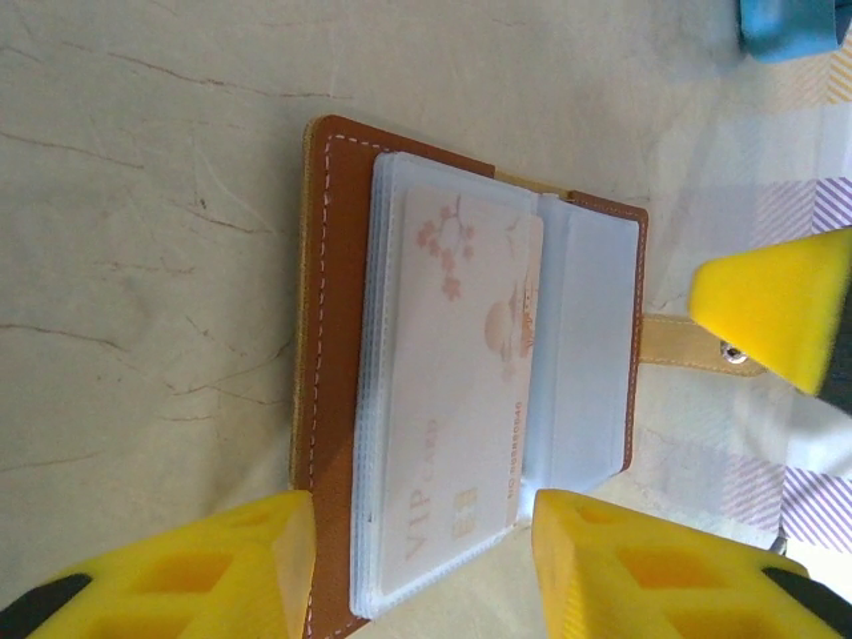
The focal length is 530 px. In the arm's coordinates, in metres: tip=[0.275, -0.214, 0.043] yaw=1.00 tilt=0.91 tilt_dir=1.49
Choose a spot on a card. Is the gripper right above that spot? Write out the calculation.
Card: pixel (471, 249)
Spot straight below the gripper: (360, 495)
Offset right in the picture ≈ 0.030 m
Offset up in the picture ≈ 0.049 m
Picture right, in the arm's axes = (cos(yaw), sin(yaw)) = (cos(1.00), sin(1.00)) = (0.540, 0.841)
Picture up, in the arm's axes = (-sin(yaw), cos(yaw)) = (-0.841, 0.540)
Move = offset right · picture right + offset up · picture up = 0.030 · (0.540, 0.841) + 0.049 · (-0.841, 0.540) = (-0.025, 0.052) m
Target = tip + move = (0.275, -0.214) + (-0.025, 0.052) = (0.250, -0.162) m
Distance to move = √((-0.025)² + 0.052²) = 0.058 m
Lined up (within 0.02 m)? 0.058 ≥ 0.02, so no
